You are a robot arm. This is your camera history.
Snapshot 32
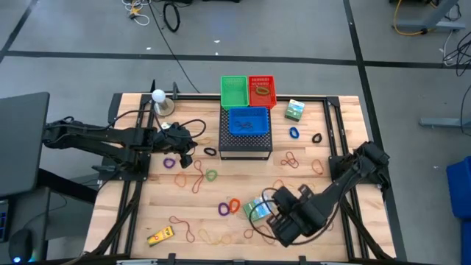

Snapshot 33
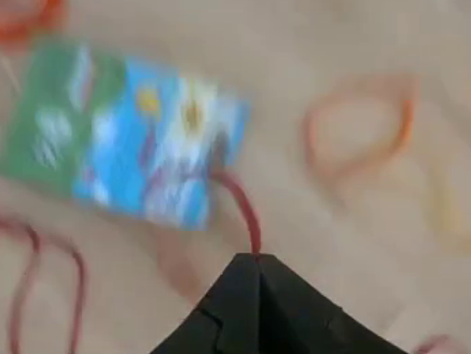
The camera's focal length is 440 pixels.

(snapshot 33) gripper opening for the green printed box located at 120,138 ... 10.4 centimetres.
